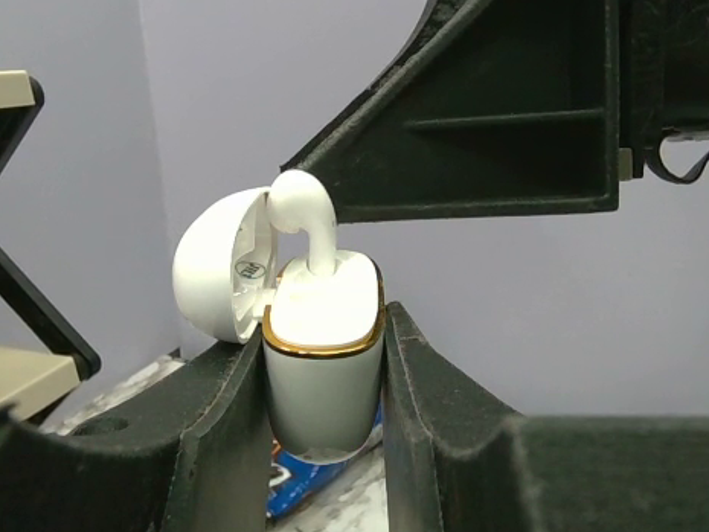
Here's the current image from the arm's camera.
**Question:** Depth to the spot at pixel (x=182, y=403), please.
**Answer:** approx. 9 cm

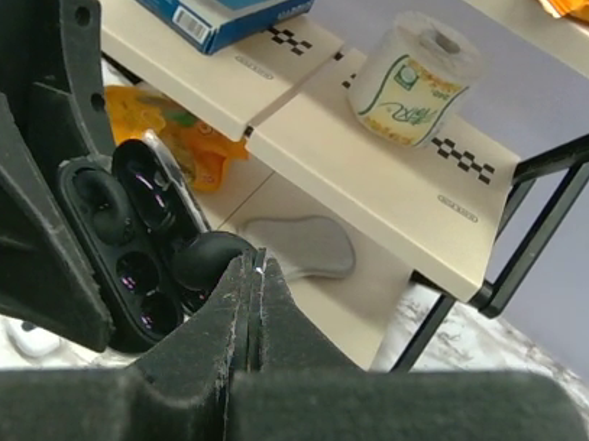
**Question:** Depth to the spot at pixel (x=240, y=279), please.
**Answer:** approx. 12 cm

